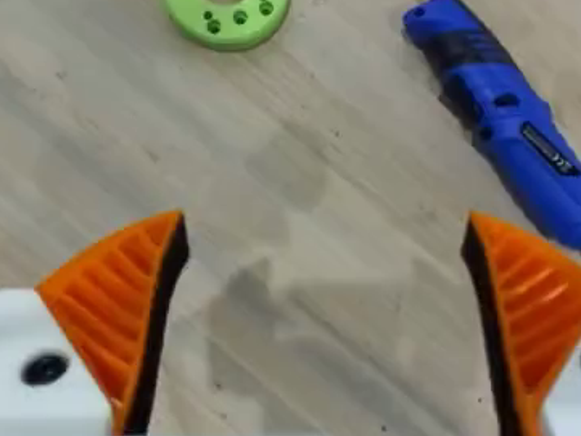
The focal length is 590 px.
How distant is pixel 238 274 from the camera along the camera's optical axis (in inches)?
16.20

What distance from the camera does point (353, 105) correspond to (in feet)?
1.384

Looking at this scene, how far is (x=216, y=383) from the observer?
0.406 metres

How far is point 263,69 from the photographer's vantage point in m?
0.422

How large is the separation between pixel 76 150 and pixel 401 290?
247 millimetres

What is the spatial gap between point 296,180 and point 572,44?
229 mm

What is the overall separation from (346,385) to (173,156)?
0.200 meters

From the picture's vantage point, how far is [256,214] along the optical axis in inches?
16.32

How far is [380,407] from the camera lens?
0.408 meters

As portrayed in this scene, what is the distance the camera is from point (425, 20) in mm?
393

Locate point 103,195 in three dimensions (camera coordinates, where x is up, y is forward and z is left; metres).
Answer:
(0.016, 0.413, 0.129)

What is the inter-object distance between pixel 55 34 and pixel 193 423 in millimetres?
288

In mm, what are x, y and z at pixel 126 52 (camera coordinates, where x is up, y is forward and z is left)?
(117, 419, 116)

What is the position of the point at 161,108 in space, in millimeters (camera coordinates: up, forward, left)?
(77, 418, 90)

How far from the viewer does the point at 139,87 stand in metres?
0.418

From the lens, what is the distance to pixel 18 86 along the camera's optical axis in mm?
416

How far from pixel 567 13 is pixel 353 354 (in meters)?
0.297

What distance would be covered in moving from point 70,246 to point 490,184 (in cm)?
29.9
